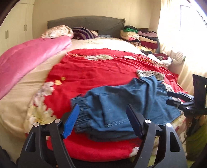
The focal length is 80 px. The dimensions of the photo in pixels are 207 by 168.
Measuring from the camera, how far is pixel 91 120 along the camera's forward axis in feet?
0.557

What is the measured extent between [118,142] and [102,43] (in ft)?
3.748

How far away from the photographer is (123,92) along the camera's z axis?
9.87 inches

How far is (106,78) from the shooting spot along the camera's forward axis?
355 millimetres

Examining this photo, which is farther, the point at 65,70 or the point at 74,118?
the point at 65,70

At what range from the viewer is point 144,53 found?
5.093 feet

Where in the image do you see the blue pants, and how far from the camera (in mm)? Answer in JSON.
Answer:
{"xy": [124, 102], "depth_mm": 239}

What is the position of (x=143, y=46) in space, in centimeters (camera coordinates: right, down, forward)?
(93.7, -91.0, 150.4)

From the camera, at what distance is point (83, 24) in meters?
1.508

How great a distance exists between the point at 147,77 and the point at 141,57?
407 millimetres

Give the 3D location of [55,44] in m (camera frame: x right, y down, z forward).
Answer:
(-0.460, -0.396, 0.581)

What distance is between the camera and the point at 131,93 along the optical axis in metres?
0.243

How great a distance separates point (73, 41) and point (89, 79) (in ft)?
3.775

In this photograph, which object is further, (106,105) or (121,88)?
(121,88)

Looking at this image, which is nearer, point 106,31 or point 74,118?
point 74,118

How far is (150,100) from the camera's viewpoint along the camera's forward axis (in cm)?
25.8

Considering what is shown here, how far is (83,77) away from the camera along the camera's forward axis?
347 millimetres

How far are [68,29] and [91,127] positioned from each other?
148.1 cm

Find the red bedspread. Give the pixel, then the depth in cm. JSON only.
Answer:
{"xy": [90, 72], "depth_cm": 37.0}
